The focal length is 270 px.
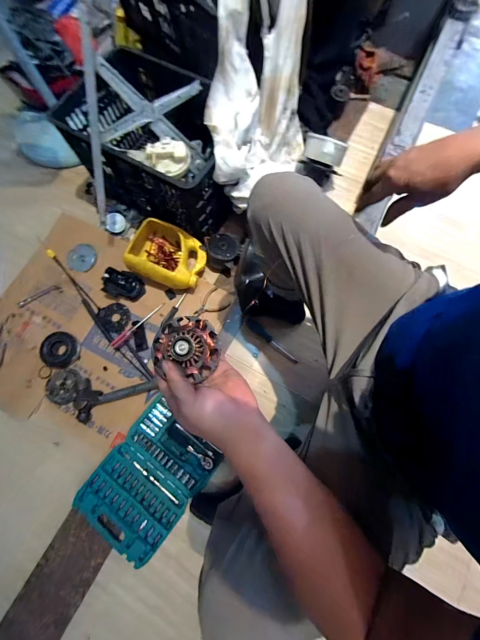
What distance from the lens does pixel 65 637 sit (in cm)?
68.1

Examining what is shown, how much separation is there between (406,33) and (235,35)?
3.002 feet

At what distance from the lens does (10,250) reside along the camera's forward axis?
942 mm

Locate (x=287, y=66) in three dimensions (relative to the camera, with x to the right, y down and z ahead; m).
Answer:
(0.137, -0.738, 0.773)

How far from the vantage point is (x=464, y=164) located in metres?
0.302

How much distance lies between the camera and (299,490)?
0.275 meters

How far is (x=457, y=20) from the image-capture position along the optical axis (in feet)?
3.344

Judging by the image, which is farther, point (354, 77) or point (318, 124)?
point (354, 77)

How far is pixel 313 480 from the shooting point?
296 millimetres

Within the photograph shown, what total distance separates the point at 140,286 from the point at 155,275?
7.4 cm

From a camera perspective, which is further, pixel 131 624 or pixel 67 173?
pixel 67 173

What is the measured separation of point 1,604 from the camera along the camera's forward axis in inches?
29.31

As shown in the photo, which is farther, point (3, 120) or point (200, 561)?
point (3, 120)

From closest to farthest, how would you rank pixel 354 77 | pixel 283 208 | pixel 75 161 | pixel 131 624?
pixel 283 208, pixel 131 624, pixel 75 161, pixel 354 77

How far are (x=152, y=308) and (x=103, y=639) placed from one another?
85.8cm

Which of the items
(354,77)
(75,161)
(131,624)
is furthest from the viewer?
(354,77)

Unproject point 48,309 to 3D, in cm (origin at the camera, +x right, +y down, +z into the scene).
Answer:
(-62.8, -3.4, 86.9)

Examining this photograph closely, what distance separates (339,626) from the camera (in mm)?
251

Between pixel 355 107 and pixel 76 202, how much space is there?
46.02 inches

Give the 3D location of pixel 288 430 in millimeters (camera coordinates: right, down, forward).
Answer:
(137, 313, 752)

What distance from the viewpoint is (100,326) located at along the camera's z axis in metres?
0.852

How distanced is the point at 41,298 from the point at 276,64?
101.4 cm

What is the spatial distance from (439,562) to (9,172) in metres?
1.685
